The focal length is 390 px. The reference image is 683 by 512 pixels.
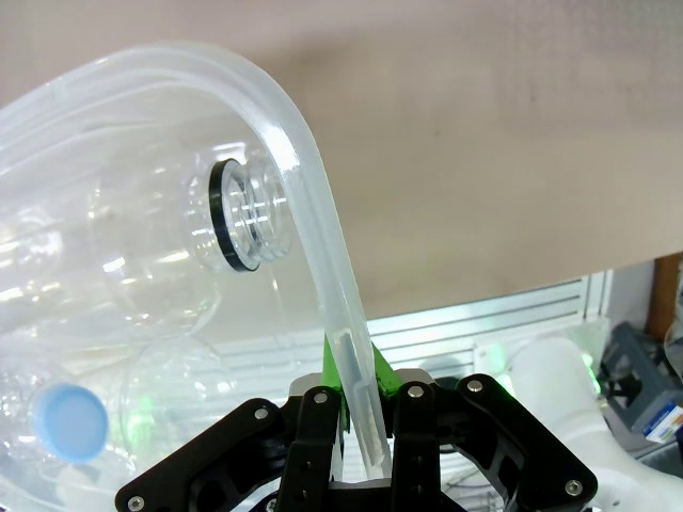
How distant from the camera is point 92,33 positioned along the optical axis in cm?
25.4

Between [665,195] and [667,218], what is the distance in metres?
0.027

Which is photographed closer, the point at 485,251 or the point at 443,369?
the point at 485,251

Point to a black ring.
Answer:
(240, 218)

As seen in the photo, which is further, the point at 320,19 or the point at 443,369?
the point at 443,369

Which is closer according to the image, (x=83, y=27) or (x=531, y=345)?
(x=83, y=27)

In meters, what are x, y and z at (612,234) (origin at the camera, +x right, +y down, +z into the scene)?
(0.260, -0.029, 0.317)

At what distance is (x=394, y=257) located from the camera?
34.0 centimetres

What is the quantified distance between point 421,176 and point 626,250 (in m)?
0.234

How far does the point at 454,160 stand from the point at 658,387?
1615 millimetres

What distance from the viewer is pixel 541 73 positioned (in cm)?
25.8

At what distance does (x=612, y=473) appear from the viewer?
31.8 cm

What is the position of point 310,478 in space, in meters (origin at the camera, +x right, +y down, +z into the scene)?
(-0.008, 0.047, 0.076)

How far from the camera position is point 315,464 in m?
0.080

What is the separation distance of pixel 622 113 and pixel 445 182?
182 millimetres

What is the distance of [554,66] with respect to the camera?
254 mm

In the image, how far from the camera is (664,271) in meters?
1.269

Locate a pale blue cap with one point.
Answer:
(68, 416)

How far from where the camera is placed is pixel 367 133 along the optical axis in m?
0.292
